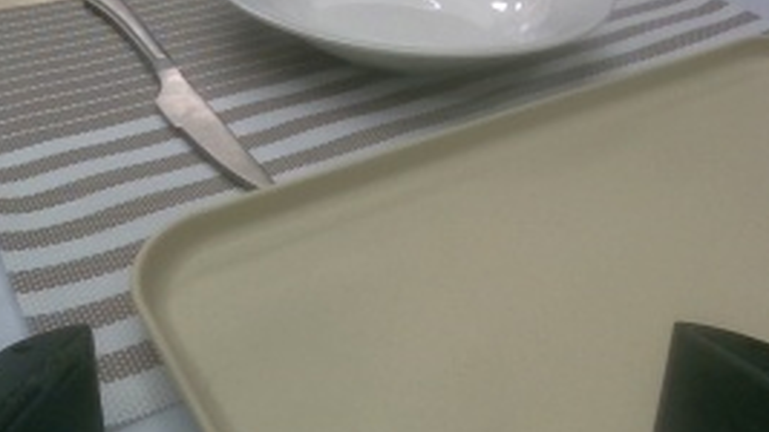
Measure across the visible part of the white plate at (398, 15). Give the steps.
Physical span ≈ 16.0 cm
Opposite edges: (257, 18), (603, 18)
Span in pixels = 603 - 257 = 346 px
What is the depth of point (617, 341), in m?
0.20
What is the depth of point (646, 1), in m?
0.39
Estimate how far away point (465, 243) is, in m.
0.23
